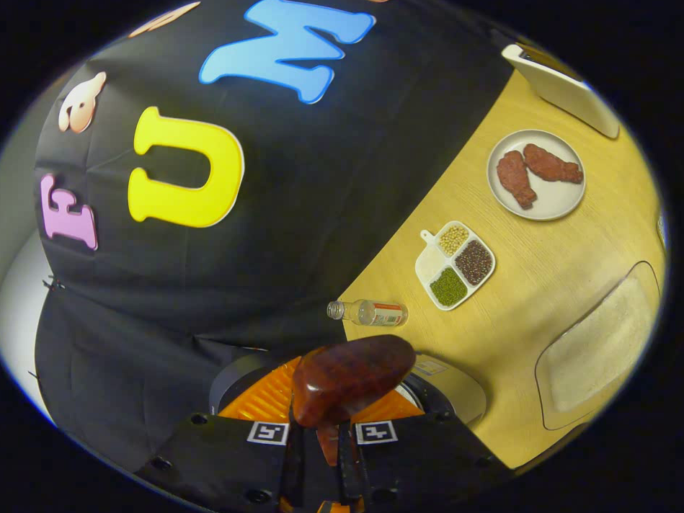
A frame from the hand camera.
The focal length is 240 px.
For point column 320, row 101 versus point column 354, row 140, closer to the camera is point column 320, row 101.
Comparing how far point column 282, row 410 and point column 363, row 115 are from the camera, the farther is point column 363, row 115.
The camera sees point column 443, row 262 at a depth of 0.464 meters.
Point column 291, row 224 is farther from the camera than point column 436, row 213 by 0.091 meters.
